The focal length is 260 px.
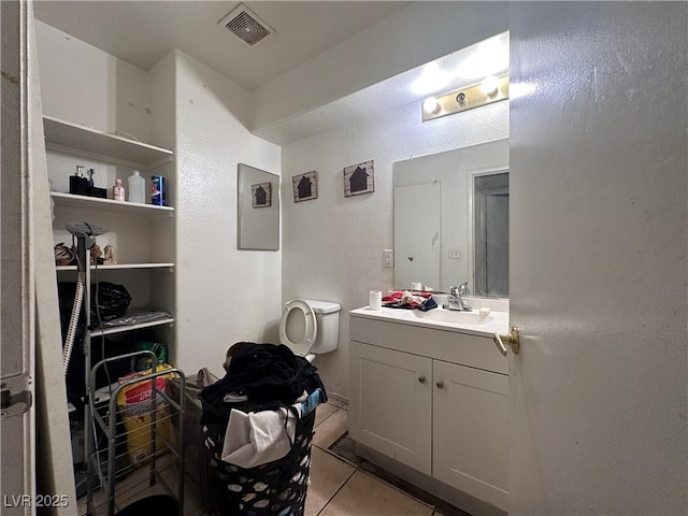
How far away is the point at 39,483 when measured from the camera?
602mm

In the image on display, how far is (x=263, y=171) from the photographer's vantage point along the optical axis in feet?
7.51

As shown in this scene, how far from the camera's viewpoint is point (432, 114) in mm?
1703

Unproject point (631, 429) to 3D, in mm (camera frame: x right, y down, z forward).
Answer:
(334, 199, 307)

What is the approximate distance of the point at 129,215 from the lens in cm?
185

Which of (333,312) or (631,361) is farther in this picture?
(333,312)

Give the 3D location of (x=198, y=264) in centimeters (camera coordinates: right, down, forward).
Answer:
(-102, 5, 185)

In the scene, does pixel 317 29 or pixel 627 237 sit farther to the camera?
pixel 317 29

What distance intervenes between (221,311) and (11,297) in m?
1.65

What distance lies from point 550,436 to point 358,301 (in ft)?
5.14

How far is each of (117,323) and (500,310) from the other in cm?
216

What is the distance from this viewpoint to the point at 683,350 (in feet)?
0.81

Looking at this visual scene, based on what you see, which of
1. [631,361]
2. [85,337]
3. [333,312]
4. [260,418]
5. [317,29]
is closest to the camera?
[631,361]

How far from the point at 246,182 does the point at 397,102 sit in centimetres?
128

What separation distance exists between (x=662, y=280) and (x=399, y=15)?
179 cm

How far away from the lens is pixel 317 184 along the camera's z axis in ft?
7.32

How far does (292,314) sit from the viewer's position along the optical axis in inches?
84.7

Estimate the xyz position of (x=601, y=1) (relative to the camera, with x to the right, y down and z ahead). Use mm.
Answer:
(366, -365, 376)

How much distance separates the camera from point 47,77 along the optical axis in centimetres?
151

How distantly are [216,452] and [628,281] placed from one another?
4.22ft

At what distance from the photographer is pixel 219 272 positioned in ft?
6.52

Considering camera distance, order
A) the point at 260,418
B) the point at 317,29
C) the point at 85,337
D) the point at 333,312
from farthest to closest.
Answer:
the point at 333,312 > the point at 317,29 > the point at 85,337 > the point at 260,418

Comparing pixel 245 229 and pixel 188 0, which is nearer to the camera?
pixel 188 0
